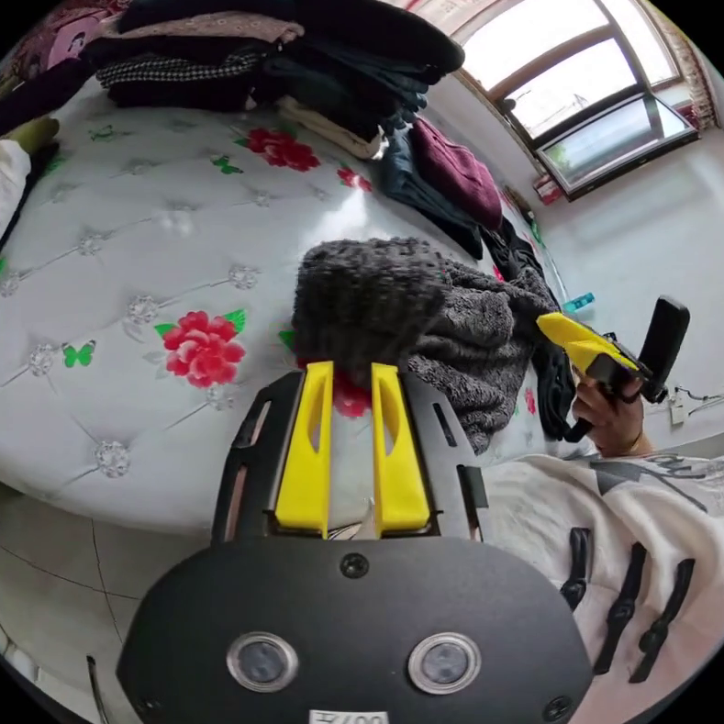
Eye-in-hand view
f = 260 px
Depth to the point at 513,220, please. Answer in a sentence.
The scene depth at the point at 513,220 is 159.9 cm.
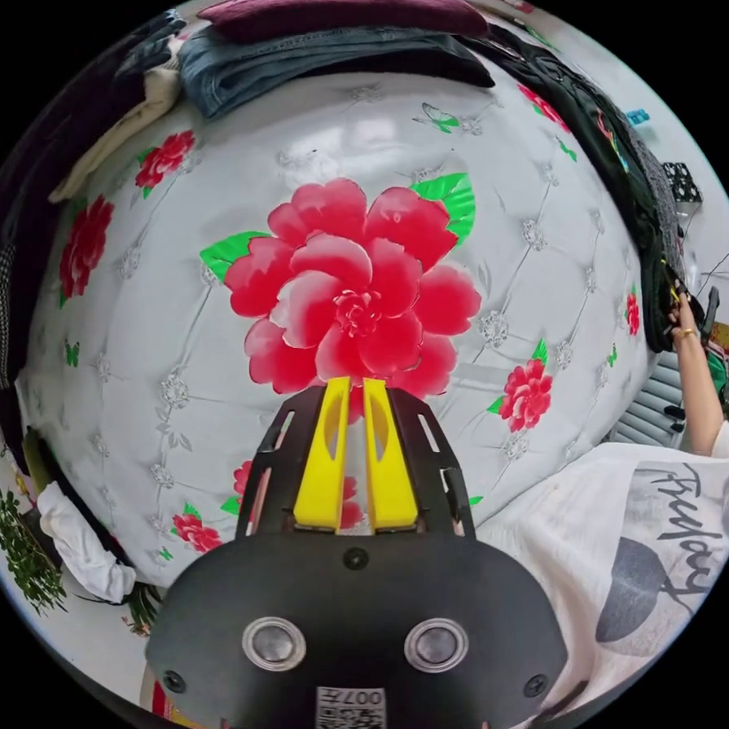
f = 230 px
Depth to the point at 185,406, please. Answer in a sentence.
The scene depth at the point at 185,406 is 20.6 cm.
